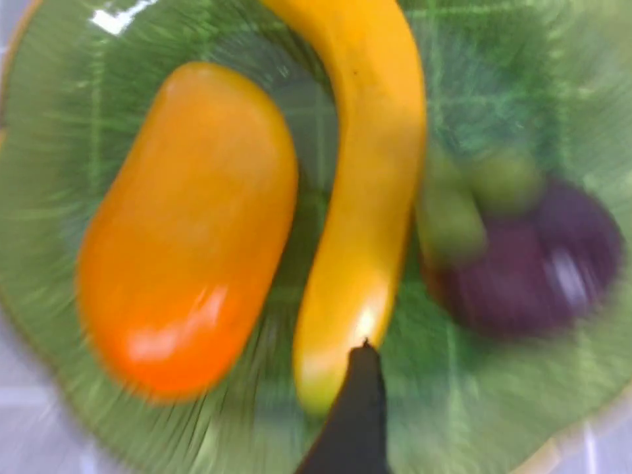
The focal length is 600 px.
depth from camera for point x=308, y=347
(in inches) I'd estimate 8.0 in.
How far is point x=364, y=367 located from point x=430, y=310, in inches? Around 5.4 in.
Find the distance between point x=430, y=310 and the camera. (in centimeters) Roughly 23.6 cm from the viewpoint.
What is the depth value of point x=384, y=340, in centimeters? Around 23.5 cm.
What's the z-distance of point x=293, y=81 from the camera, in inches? Close to 10.1 in.
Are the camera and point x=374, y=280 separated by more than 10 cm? yes
